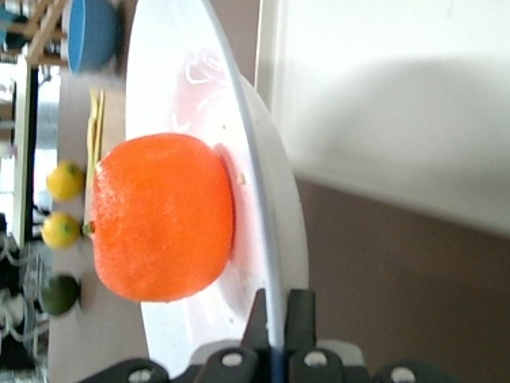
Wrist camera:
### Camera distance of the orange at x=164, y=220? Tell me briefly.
Approximately 20.1 centimeters.

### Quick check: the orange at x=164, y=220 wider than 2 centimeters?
yes

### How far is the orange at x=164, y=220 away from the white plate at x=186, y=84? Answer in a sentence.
They're about 7.3 centimeters apart.

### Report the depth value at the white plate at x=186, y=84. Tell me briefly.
24.8 centimeters, roughly.

